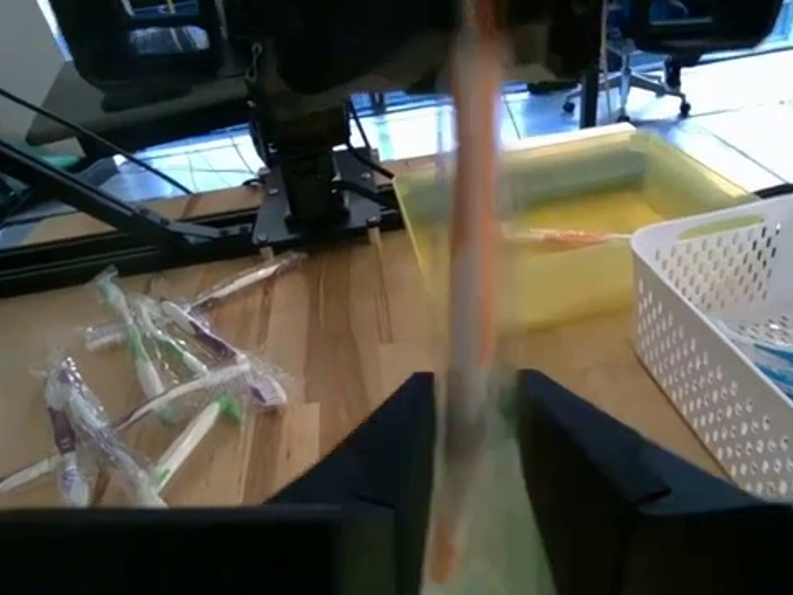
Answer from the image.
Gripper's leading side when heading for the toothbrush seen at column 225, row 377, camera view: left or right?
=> Left.
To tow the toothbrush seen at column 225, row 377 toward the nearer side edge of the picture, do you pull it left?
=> Yes.
